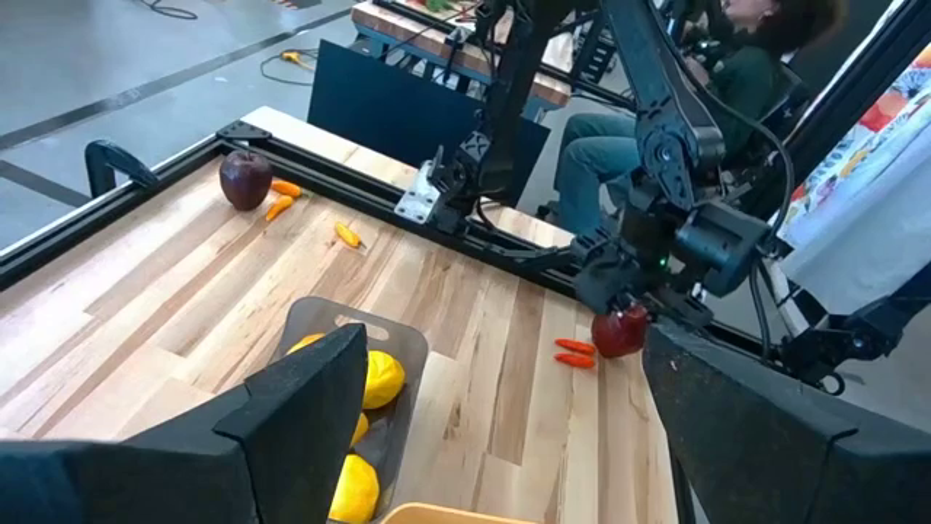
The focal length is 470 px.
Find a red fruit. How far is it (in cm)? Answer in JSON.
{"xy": [618, 329], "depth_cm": 62.1}
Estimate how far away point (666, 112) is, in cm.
44.0
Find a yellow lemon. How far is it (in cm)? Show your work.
Pixel: (386, 371)
Opposite edges: (381, 405), (387, 353)
Apparent size = √((387 - 381)² + (405 - 353)²) = 52 px
Actual size ≈ 5.2 cm
Distance = focal length · actual size / apparent size = 470 · 5.2 / 52 = 47.0 cm
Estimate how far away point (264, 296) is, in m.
0.55
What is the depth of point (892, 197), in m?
2.44
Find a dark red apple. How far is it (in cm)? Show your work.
Pixel: (243, 168)
Opposite edges: (245, 152), (245, 210)
Apparent size = 210 - 152 = 58 px
Actual size ≈ 7.7 cm
Distance = focal length · actual size / apparent size = 470 · 7.7 / 58 = 62.4 cm
